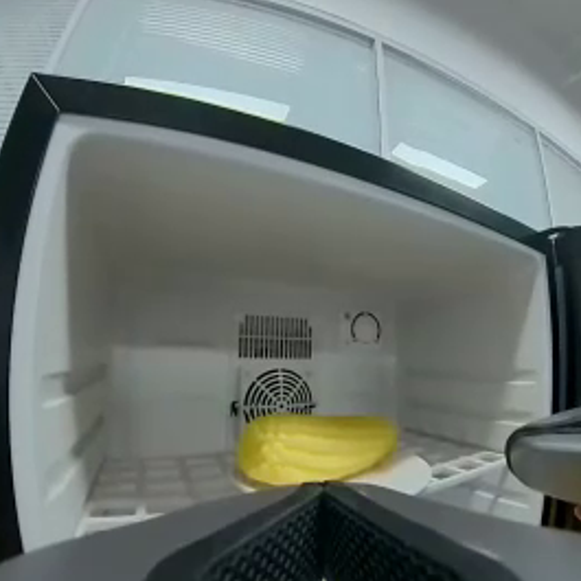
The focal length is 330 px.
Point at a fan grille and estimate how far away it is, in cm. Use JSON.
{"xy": [275, 393], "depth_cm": 35.6}
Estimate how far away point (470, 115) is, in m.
1.245
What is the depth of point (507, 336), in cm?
30.4
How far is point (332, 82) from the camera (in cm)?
97.3
